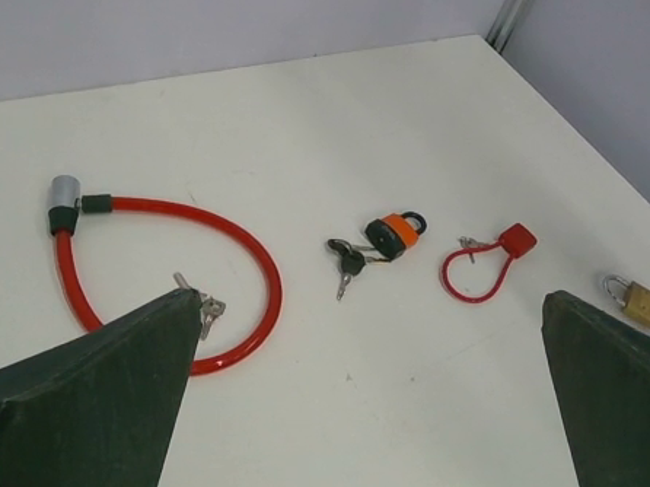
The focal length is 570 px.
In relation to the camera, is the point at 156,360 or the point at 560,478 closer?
the point at 156,360

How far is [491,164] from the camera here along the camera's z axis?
2.417 feet

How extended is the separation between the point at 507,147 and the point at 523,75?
25.5cm

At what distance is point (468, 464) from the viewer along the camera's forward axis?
0.485m

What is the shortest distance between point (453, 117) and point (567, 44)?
10.14 inches

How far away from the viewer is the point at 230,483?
0.442 metres

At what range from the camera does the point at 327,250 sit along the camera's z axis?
0.594 meters

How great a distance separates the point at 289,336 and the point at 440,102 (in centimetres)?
43.9

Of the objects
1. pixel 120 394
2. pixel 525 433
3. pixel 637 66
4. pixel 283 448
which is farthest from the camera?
pixel 637 66

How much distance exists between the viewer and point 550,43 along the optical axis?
2.901 feet

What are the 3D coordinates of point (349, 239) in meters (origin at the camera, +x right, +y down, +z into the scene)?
(0.027, -0.004, 0.609)

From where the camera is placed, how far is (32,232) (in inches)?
21.23

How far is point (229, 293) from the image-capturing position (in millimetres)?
541

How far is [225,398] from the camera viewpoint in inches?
18.89

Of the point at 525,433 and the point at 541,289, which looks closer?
the point at 525,433

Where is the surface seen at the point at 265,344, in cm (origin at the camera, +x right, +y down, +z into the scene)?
(-5.2, 9.0, 51.6)

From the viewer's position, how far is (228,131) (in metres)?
0.669

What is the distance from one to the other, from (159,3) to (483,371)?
51.3 centimetres

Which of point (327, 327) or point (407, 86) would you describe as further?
point (407, 86)

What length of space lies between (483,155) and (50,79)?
52.2cm

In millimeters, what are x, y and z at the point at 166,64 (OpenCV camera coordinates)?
(-187, -213, 689)

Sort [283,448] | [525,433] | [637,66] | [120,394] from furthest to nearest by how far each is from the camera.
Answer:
[637,66] > [525,433] > [283,448] > [120,394]

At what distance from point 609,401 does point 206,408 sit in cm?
41.2
